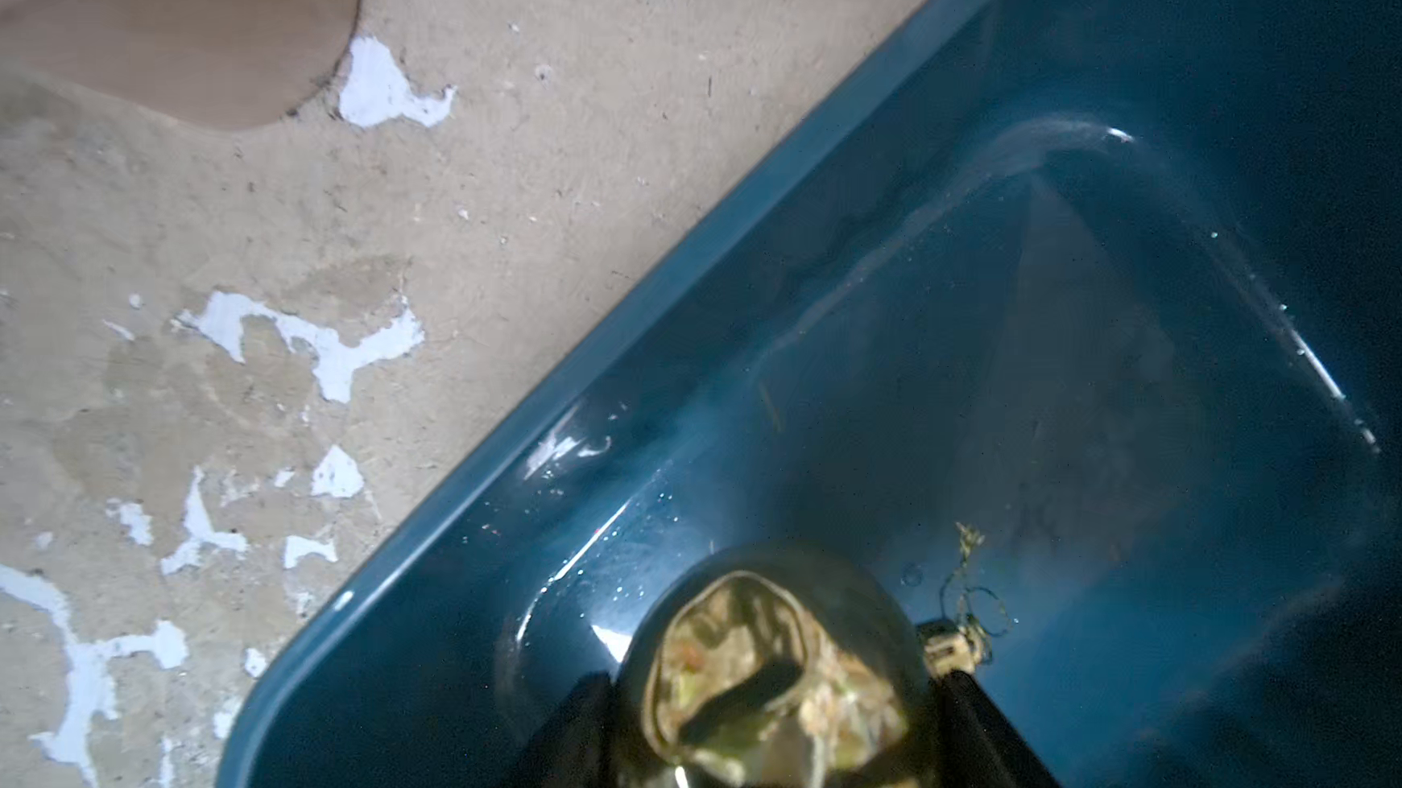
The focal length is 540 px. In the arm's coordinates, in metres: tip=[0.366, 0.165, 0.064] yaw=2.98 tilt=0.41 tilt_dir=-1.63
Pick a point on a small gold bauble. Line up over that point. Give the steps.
Small gold bauble: at (775, 744)
Spot straight below the gripper: (773, 707)
Offset right in the picture ≈ 0.001 m
Offset up in the picture ≈ 0.007 m (as if seen from straight overhead; perspective puts the point's pixel below the landing spot)
Picture right, in the arm's axes = (cos(yaw), sin(yaw)) = (cos(2.98), sin(2.98)) = (-0.987, 0.161)
Picture up, in the arm's axes = (-sin(yaw), cos(yaw)) = (-0.161, -0.987)
Move = offset right · picture right + offset up · picture up = 0.001 · (-0.987, 0.161) + 0.007 · (-0.161, -0.987) = (-0.002, -0.007) m
Goal = tip + move = (0.366, 0.165) + (-0.002, -0.007) = (0.364, 0.158) m
Distance to move = √((-0.002)² + (-0.007)²) = 0.007 m
Lined up already (within 0.02 m)? 0.007 < 0.02, so yes
